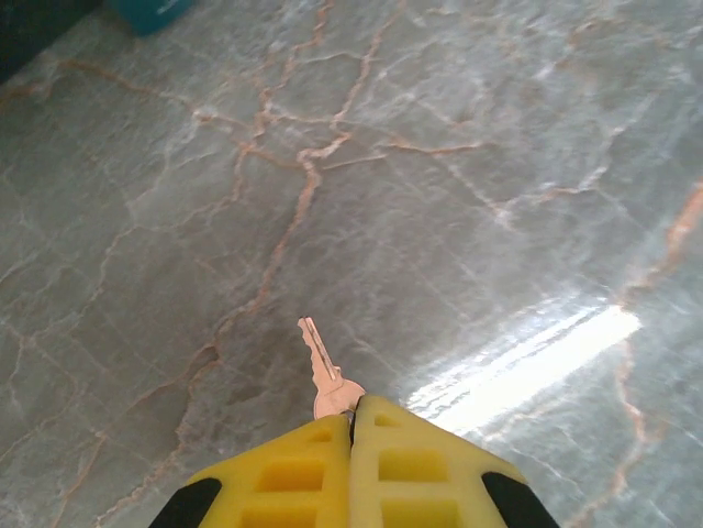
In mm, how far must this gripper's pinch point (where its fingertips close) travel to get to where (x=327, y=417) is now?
10

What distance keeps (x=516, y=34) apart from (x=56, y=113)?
11.9cm

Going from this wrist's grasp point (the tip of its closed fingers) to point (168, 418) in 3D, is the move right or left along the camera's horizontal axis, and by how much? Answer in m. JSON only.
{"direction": "left", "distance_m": 0.048}

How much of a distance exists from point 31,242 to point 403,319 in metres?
0.10

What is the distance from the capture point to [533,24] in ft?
0.37

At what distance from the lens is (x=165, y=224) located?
0.358 feet

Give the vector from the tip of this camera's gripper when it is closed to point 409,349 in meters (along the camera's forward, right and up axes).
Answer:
(0.023, 0.016, 0.012)

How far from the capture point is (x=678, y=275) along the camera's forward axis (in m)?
0.12

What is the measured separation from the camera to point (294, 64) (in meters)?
0.11

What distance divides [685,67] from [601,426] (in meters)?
0.10

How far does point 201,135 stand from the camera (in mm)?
108

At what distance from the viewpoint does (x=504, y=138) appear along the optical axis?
0.11 meters

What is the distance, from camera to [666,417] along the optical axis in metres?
0.12

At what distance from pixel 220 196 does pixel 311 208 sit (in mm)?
23

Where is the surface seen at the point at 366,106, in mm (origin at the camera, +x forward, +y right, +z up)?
(111, 5, 41)

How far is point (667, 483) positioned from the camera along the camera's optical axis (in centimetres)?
12.5

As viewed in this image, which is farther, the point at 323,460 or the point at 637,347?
the point at 637,347

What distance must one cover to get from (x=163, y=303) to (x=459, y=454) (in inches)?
3.15

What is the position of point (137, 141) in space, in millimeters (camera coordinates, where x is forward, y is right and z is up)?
(107, -52, 31)

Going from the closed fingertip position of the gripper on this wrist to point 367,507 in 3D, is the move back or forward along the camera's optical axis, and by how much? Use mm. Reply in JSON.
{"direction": "back", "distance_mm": 37}

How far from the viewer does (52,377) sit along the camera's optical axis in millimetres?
110

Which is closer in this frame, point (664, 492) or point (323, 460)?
point (323, 460)

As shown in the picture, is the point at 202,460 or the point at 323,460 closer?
the point at 323,460

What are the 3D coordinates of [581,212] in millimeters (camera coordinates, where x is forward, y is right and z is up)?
(117, 64, 14)

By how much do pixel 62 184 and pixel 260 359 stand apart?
6.6 centimetres
